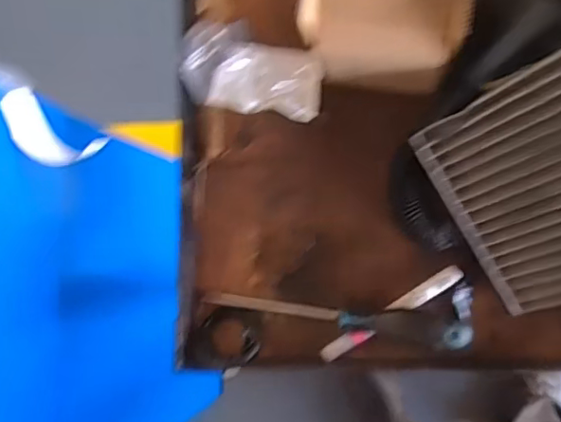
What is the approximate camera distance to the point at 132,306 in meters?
0.790

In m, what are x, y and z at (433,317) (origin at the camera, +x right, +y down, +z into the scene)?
(0.142, 0.099, 0.529)

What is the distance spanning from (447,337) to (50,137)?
0.438 meters

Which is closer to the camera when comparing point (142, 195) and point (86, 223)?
point (86, 223)

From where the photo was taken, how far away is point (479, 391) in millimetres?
1296

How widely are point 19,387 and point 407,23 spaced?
1.709ft

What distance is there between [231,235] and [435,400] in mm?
956

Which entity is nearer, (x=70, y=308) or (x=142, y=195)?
(x=70, y=308)

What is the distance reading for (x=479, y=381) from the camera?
1.297 m

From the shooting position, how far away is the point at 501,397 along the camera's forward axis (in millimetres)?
1270

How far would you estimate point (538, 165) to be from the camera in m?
0.449

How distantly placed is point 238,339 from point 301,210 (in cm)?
13.9

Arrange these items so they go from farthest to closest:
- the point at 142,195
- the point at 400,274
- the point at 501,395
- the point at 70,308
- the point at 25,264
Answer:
the point at 501,395 → the point at 142,195 → the point at 70,308 → the point at 25,264 → the point at 400,274

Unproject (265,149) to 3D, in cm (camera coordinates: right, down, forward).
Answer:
(-1.4, -6.1, 56.7)

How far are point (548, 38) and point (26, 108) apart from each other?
1.587ft

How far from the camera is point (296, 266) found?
0.568 meters

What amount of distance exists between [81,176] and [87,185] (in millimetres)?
14

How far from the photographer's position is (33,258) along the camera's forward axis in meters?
0.628

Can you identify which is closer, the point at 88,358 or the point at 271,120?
the point at 271,120

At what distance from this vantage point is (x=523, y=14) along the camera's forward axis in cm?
45.2

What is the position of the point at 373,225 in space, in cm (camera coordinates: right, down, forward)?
(9.0, 1.4, 55.2)

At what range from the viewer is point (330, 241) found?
0.563m

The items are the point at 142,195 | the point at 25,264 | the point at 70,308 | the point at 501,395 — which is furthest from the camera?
the point at 501,395
